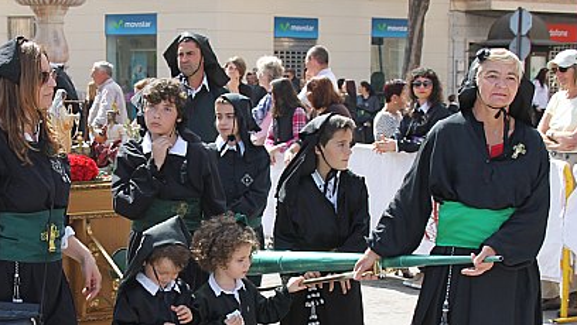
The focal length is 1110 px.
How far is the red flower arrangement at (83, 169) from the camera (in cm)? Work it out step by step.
Edge pixels: (69, 168), (98, 168)
Real size: about 18.0 cm
Size in the image = 98 - 69 = 29 px
Depth = focal length * real size / size in the image = 1110 * 18.0 / 29 = 689.0 cm
